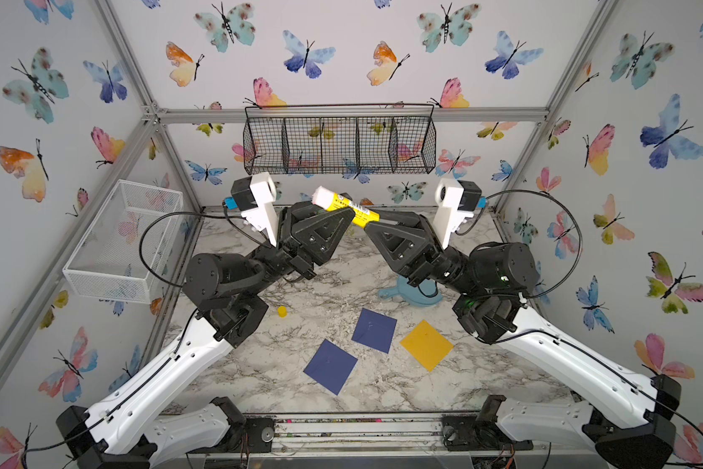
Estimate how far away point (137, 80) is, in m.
0.859
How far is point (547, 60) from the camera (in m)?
0.855
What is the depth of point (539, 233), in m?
1.042
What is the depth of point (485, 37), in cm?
82.2
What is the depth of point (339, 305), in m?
0.979
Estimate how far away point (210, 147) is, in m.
1.058
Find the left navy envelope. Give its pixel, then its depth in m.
(330, 365), 0.868 m
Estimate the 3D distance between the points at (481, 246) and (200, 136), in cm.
92.8
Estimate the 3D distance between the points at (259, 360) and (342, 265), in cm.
39.3
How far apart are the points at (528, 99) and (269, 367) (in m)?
1.078
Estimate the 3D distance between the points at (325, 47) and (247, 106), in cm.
27.9
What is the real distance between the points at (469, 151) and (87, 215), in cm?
109.8
